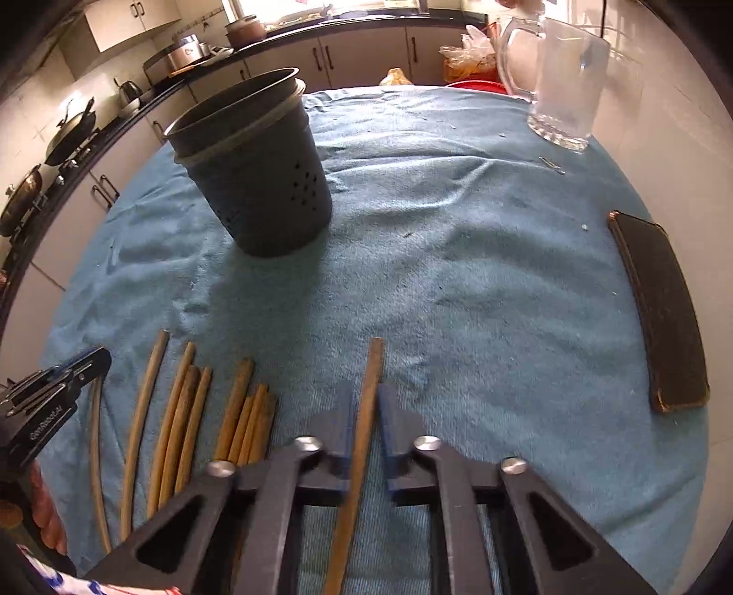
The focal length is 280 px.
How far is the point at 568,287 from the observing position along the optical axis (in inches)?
5.44

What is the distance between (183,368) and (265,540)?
13.7 centimetres

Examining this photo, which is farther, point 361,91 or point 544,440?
point 361,91

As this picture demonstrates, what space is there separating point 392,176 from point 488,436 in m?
0.19

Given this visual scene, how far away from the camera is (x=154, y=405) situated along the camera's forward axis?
0.14 metres

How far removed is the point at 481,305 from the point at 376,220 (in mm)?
87

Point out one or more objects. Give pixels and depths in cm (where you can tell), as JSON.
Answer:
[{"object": "glass mug", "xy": [564, 78]}, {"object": "black phone", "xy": [660, 311]}, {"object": "dark perforated utensil holder", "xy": [261, 183], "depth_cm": 12.8}]

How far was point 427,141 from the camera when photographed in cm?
21.6

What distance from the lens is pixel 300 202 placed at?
0.15 meters

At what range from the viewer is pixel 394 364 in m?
0.14

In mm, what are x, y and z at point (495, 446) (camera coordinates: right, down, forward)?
(62, 60, 110)

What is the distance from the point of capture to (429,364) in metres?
0.13

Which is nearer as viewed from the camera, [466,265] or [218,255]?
[466,265]

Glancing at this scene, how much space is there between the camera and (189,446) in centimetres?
12.4

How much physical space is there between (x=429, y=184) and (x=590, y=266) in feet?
0.43

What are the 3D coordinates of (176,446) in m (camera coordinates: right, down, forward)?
(-0.107, 0.075, 0.124)

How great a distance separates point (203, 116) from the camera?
122 millimetres
